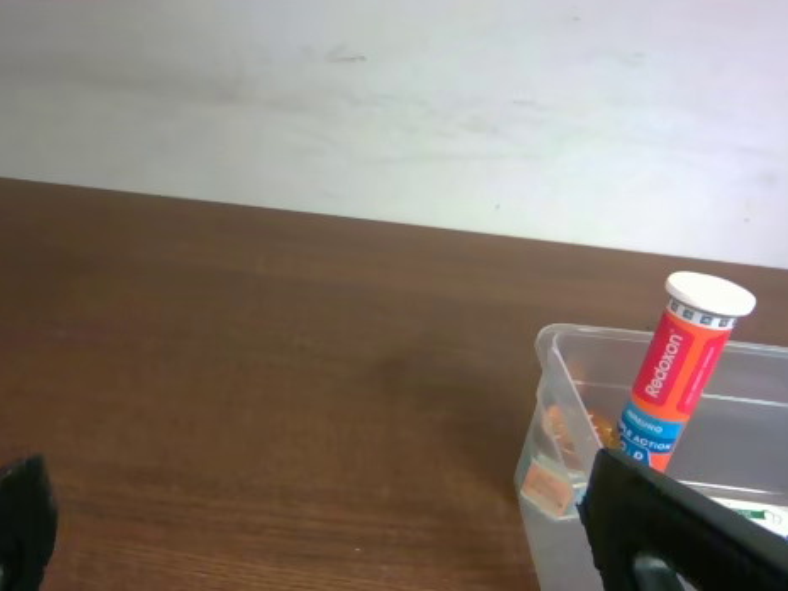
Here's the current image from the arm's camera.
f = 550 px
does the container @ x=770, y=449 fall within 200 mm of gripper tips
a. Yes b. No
b.
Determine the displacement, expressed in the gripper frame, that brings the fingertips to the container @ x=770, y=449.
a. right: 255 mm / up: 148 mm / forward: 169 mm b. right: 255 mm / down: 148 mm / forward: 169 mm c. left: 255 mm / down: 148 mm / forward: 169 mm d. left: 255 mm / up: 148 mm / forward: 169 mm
b.
